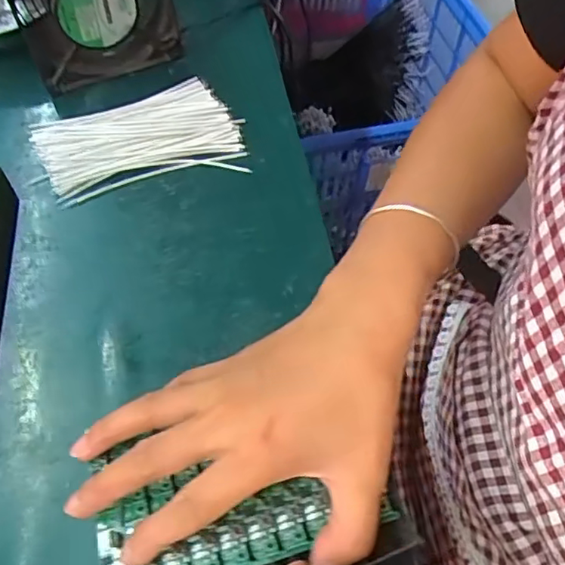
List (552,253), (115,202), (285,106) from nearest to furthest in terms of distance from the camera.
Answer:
(552,253), (115,202), (285,106)

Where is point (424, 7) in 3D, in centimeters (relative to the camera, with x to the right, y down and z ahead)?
(29.1, -56.2, 119.3)

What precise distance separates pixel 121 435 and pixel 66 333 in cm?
10.8

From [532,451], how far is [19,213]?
36.7 centimetres

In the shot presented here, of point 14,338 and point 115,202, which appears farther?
point 115,202

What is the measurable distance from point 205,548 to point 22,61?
0.44 metres

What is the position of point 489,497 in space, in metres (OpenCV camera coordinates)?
(0.119, 0.123, 0.335)

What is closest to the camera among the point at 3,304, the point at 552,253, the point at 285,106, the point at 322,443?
the point at 552,253

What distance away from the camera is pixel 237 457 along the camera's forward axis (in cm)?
25.3

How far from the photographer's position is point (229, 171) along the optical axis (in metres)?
0.44

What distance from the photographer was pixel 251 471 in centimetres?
25.3

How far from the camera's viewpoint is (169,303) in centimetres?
38.1

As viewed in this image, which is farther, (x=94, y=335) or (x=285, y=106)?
(x=285, y=106)

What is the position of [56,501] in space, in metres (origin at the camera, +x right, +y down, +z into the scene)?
(-0.121, 0.117, 0.312)

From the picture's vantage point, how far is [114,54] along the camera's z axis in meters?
0.50

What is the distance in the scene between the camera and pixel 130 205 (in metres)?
0.43

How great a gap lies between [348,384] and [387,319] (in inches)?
1.48

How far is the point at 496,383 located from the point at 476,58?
20.7 cm

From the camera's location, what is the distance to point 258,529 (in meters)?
0.28

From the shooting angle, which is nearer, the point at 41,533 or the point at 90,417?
the point at 41,533

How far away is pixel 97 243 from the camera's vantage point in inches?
16.09

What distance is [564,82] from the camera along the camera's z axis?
242mm

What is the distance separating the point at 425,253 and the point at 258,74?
0.27 meters
